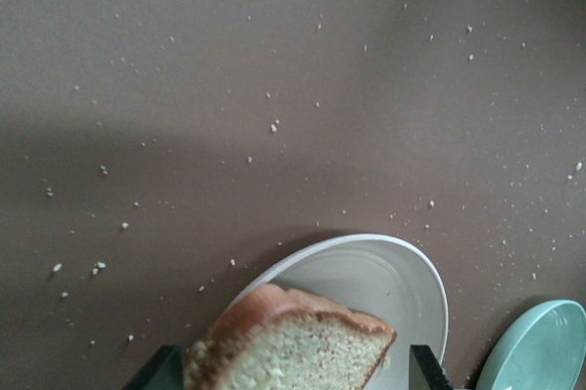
- Are you pointing at the plate at column 375, row 275 closely enough that the miss is under 3 cm?
A) Yes
B) No
- B)
- The bread slice at column 283, row 364: offset from the fingertips, in the hand frame (centimeters)?
- Left 0.9 cm; down 1.9 cm; forward 2.6 cm.
- From the tips of the fingers, how far forward along the approach axis is the plate at column 375, row 275?
A) 2.2 cm
B) 4.8 cm
C) 22.7 cm
D) 10.4 cm
- D)
